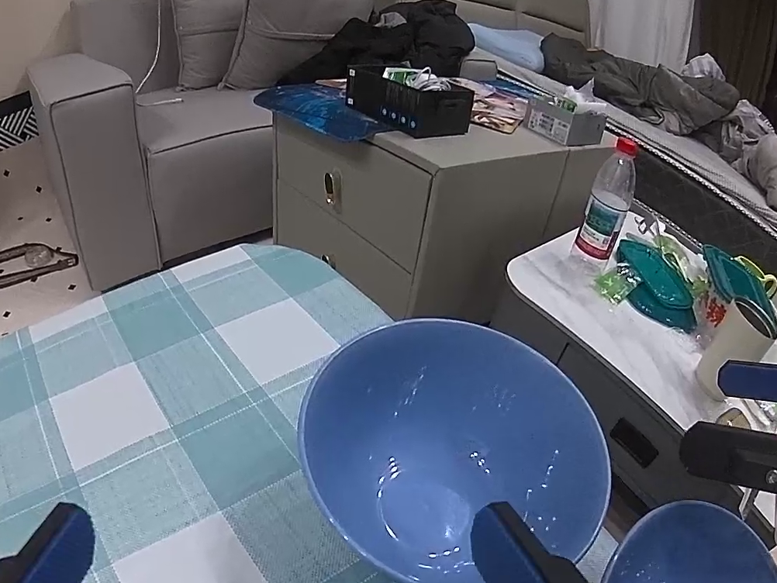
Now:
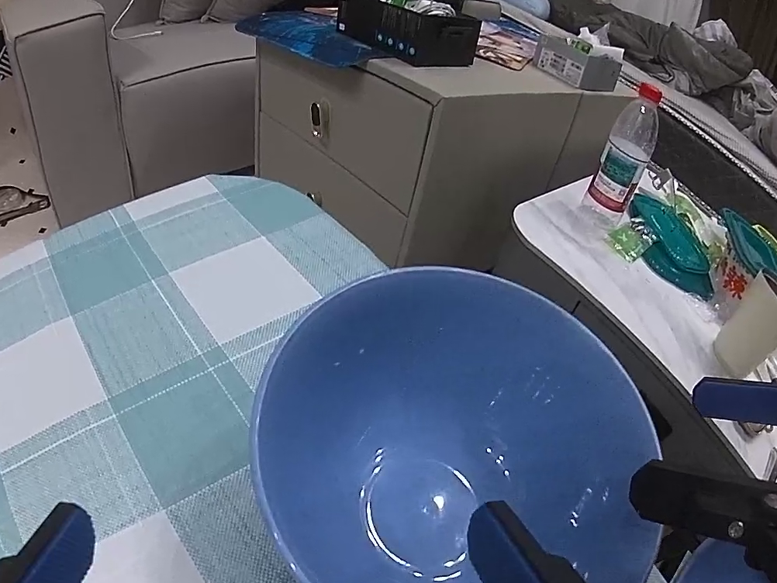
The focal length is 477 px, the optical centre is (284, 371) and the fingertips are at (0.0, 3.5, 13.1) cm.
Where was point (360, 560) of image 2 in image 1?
[383, 545]
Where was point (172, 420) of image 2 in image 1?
[225, 443]
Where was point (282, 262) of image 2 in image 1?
[308, 319]
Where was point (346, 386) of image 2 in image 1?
[363, 409]
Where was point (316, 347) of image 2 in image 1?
[341, 379]
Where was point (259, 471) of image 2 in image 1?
[309, 475]
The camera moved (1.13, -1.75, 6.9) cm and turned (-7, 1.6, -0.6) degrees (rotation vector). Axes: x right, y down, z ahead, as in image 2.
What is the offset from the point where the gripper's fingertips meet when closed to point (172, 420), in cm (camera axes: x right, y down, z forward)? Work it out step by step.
Same point in image 1: (225, 443)
Lens distortion: small
Corrected for the turn = (225, 443) rotated by (7, -1.6, 0.6) degrees = (212, 384)
Shift in x = 212 - 172 = 40 px
Pixels from centre = 212 - 284 = -72 px
Depth = (focal length * move right - pixels from centre * move ahead) / shift = (477 * 1.13 - (-72) * 6.9) / 40 = (539.01 - (-496.8)) / 40 = 1035.81 / 40 = 25.9 cm
Right of the camera ~ -6.2 cm
Down from the camera ~ 2.8 cm
From the fingertips = (right, down, depth) - fingertips = (-6.2, 2.8, 25.9) - (0.0, 3.5, 13.1) = (-6.2, -0.7, 12.8) cm
Between the fingers? no
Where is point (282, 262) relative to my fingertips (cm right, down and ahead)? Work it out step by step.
Same point in image 1: (308, 319)
Lens distortion: small
Corrected for the turn = (308, 319) rotated by (7, -1.6, 0.6) degrees = (296, 259)
Shift in x = 296 - 282 = 14 px
Pixels from centre = 296 - 284 = 12 px
Depth = (focal length * move right - pixels from centre * move ahead) / shift = (477 * 1.13 - 12 * 6.9) / 14 = (539.01 - 82.8) / 14 = 456.21 / 14 = 32.6 cm
Right of the camera ~ -0.1 cm
Down from the camera ~ -7.6 cm
From the fingertips = (right, down, depth) - fingertips = (-0.1, -7.6, 32.6) - (0.0, 3.5, 13.1) = (-0.1, -11.1, 19.5) cm
Between the fingers? no
